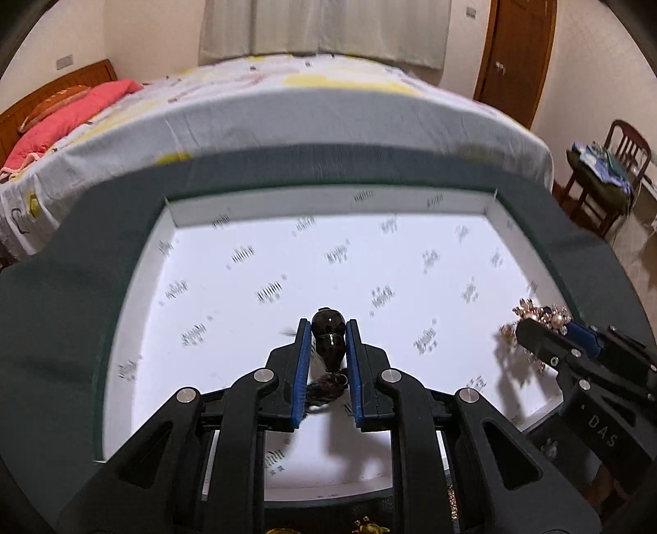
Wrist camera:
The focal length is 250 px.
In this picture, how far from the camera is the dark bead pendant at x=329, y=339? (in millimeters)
112 millimeters

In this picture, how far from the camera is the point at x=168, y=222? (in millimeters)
191 millimeters

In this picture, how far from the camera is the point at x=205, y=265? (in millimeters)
180 millimeters

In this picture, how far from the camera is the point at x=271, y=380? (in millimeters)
72 millimeters

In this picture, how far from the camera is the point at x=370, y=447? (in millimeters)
107 millimeters

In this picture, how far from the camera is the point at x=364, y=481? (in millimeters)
94 millimeters

